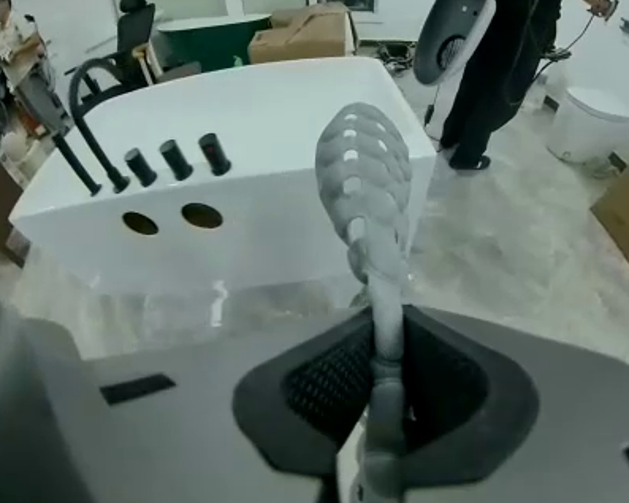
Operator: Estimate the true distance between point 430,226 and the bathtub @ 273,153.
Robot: About 77.7 cm.
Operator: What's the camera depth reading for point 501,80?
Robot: About 59.2 cm.
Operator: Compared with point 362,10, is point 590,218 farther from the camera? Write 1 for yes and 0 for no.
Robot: 0
